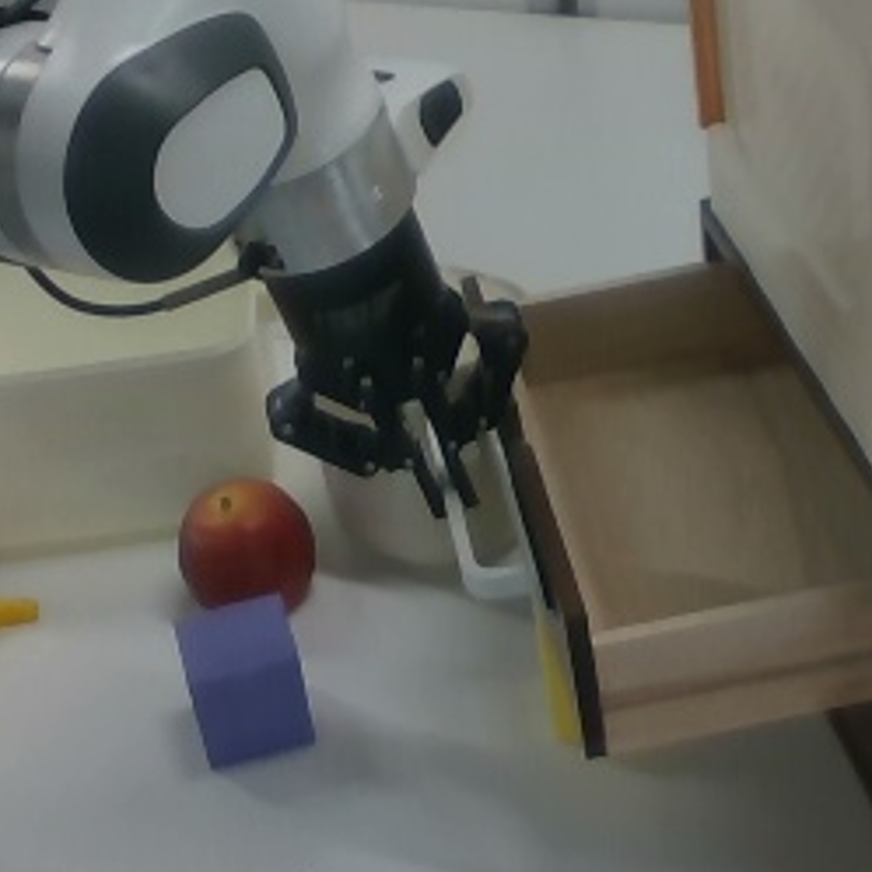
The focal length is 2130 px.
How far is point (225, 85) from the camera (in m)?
0.789
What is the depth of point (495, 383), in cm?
99.5
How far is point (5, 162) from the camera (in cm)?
78.6
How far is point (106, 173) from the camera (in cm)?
77.0
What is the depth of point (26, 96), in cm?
78.2
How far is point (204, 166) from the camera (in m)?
0.792
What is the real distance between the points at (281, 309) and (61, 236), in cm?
16.5
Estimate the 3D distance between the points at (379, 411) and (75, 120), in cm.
25.8
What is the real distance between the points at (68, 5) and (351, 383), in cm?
24.3
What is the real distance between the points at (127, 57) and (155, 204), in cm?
5.4
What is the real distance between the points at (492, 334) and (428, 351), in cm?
3.3
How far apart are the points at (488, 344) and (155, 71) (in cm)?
25.6
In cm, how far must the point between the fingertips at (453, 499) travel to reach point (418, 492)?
2.4
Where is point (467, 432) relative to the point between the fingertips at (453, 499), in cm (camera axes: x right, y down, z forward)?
0.7, -3.2, -3.4
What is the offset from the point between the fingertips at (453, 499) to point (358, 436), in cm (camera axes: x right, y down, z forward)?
-4.5, -3.0, -3.0
